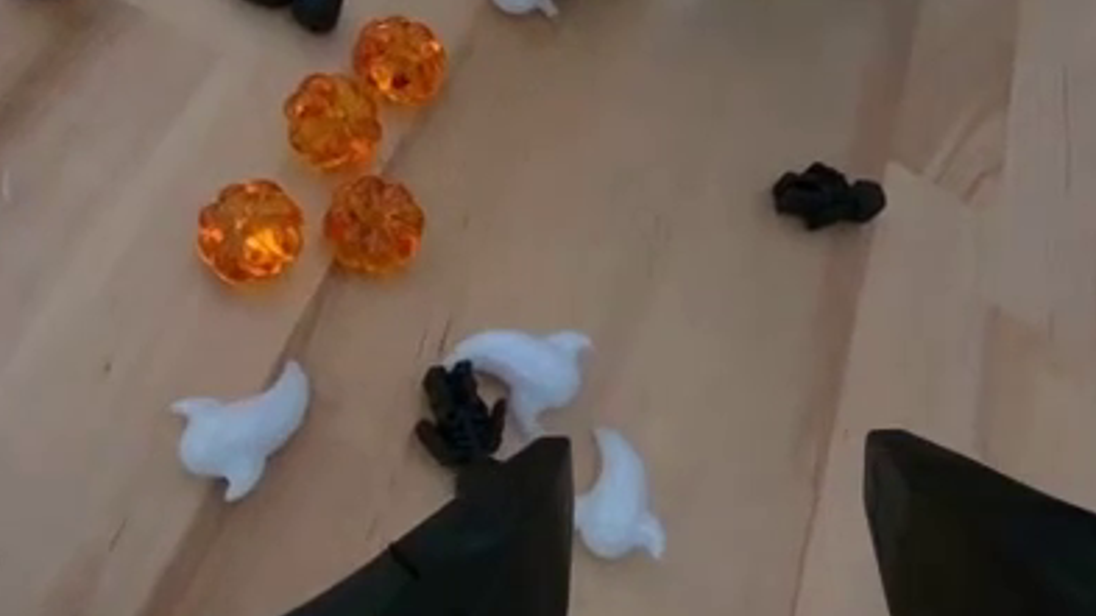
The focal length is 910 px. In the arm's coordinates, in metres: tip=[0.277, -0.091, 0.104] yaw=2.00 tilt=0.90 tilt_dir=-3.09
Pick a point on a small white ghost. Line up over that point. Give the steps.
Small white ghost: pixel (238, 430)
Where the gripper would land: (486, 607)
Gap right in the picture ≈ -0.057 m
Gap up in the picture ≈ 0.031 m
Picture right, in the arm's axes = (cos(yaw), sin(yaw)) = (cos(2.00), sin(2.00)) = (-0.416, 0.909)
Picture up, in the arm's axes = (-sin(yaw), cos(yaw)) = (-0.909, -0.416)
Move = gap right * picture right + gap up * picture up = -0.057 * (-0.416, 0.909) + 0.031 * (-0.909, -0.416) = (-0.004, -0.065) m
New position = tip + move = (0.277, -0.091) + (-0.004, -0.065) = (0.273, -0.156) m
Length of the move = sqrt((-0.004)^2 + (-0.065)^2) = 0.065 m
Lined up before moving (within 0.02 m)? 0.065 >= 0.02, so no
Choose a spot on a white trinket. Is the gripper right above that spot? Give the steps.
White trinket: pixel (617, 519)
Where the gripper would land: (486, 607)
Gap right in the picture ≈ 0.027 m
Gap up in the picture ≈ 0.021 m
Picture right, in the arm's axes = (cos(yaw), sin(yaw)) = (cos(2.00), sin(2.00)) = (-0.416, 0.909)
Picture up, in the arm's axes = (-sin(yaw), cos(yaw)) = (-0.909, -0.416)
Move = gap right * picture right + gap up * picture up = 0.027 * (-0.416, 0.909) + 0.021 * (-0.909, -0.416) = (-0.030, 0.016) m
New position = tip + move = (0.277, -0.091) + (-0.030, 0.016) = (0.247, -0.075) m
Length of the move = sqrt((-0.030)^2 + 0.016^2) = 0.034 m
Lined up (within 0.02 m)? 0.034 >= 0.02, so no
